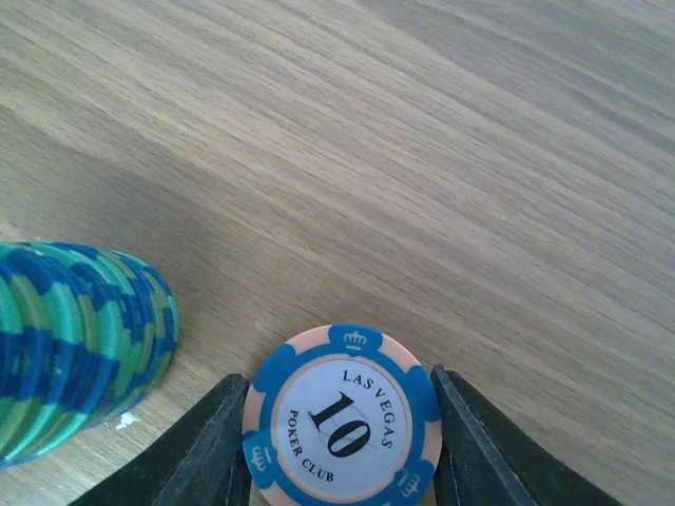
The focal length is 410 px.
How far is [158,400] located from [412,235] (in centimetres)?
7.4

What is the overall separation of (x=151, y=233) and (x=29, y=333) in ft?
0.150

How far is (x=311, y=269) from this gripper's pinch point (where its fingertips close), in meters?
0.031

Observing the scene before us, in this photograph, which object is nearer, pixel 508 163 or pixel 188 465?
pixel 188 465

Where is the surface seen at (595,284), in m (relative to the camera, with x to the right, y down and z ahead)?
(0.064, 0.007, 0.103)

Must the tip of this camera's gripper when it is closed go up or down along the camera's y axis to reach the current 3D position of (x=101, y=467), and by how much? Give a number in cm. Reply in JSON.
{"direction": "down", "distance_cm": 1.7}

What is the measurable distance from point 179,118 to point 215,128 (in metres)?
0.010

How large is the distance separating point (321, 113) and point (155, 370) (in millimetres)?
76

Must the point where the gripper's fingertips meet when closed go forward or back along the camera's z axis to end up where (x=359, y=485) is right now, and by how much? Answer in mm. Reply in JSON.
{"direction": "back", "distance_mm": 18}

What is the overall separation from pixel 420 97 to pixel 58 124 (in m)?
0.099

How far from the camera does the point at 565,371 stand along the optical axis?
9.9 centimetres

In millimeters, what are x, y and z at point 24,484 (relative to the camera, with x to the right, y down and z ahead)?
(-73, 53, 95)

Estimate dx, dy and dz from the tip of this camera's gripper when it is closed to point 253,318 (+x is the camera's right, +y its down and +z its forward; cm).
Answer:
(-2.2, -1.7, 0.6)

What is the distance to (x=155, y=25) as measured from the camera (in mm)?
117

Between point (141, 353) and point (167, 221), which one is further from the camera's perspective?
point (167, 221)

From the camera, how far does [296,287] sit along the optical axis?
103 millimetres

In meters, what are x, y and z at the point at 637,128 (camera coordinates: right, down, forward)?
(0.081, -0.034, 0.110)

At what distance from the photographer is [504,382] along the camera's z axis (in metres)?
0.098

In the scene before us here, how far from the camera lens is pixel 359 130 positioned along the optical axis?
0.363 feet

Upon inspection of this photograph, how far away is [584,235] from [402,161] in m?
0.050

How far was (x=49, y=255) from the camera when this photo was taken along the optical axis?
0.247ft

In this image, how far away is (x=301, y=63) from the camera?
0.114 m

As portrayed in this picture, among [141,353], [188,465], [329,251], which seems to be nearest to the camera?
[188,465]

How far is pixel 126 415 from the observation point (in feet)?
0.321

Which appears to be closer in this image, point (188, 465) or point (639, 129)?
point (188, 465)

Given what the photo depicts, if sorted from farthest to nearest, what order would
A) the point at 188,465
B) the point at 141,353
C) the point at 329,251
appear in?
the point at 329,251 > the point at 141,353 > the point at 188,465

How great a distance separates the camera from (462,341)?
0.100 meters
